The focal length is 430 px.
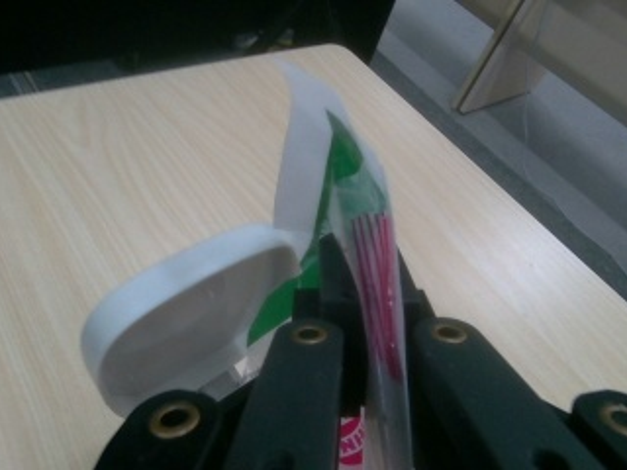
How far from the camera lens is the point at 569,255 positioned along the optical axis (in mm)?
421

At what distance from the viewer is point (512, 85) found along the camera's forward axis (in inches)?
68.43

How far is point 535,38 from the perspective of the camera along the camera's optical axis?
1419 millimetres

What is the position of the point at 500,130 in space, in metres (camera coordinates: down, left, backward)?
(-0.420, -0.748, -1.699)

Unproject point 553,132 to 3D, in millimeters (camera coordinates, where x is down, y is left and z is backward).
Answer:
(-434, -1012, -1788)

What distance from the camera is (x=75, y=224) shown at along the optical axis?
31.8cm

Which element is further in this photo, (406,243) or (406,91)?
(406,91)

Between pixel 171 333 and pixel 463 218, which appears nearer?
pixel 171 333

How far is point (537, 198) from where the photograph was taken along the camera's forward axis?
150.0 centimetres

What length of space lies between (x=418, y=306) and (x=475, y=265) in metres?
0.33

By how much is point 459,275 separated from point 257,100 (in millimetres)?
271

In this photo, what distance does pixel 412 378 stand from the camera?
0.07 metres

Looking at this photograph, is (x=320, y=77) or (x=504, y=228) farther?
(x=320, y=77)

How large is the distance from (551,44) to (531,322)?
137.4 cm

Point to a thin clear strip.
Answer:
(379, 243)

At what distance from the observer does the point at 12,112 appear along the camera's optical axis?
36.6 centimetres

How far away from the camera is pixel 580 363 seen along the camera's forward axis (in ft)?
1.14

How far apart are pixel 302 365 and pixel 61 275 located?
28.7 centimetres
